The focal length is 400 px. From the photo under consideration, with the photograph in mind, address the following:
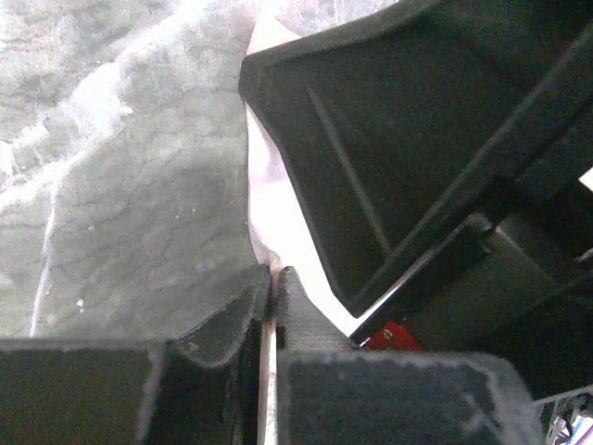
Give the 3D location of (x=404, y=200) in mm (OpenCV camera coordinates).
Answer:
(21, -4, 80)

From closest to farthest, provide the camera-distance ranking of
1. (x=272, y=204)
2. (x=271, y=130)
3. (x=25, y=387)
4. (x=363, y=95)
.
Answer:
1. (x=25, y=387)
2. (x=363, y=95)
3. (x=271, y=130)
4. (x=272, y=204)

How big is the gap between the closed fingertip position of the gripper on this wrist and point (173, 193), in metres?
0.048

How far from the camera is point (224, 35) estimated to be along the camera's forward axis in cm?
12.1

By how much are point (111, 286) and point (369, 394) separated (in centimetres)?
10.8

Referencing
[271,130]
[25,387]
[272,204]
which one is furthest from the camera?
[272,204]

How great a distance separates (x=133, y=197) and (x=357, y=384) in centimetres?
10.2

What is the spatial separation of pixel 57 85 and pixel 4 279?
52 mm

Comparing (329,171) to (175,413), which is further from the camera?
(329,171)

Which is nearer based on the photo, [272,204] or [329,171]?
[329,171]

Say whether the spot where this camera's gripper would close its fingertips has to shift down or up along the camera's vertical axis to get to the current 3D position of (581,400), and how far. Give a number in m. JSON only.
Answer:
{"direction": "down", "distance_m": 0.180}

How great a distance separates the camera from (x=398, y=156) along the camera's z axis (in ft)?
0.264

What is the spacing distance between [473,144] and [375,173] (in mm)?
23

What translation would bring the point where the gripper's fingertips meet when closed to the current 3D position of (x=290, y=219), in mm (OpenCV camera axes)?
(5, -20, 5)

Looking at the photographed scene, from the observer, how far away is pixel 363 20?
0.072 metres

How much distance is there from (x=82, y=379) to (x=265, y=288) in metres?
0.083

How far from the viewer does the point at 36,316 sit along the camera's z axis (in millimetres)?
110

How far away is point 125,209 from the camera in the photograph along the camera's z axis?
0.117 meters

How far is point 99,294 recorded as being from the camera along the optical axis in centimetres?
11.8

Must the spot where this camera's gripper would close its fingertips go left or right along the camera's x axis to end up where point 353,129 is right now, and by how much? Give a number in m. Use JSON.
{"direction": "right", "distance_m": 0.020}

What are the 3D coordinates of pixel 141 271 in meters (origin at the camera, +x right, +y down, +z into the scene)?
(-0.049, 0.015, 0.124)

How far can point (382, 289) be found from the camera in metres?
0.082

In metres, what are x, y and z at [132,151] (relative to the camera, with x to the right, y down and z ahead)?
(-0.047, -0.020, 0.114)

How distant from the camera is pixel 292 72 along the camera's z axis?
10.0cm

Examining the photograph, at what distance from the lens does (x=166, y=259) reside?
0.128 metres

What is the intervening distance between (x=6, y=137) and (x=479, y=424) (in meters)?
0.113

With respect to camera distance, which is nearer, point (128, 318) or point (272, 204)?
point (128, 318)
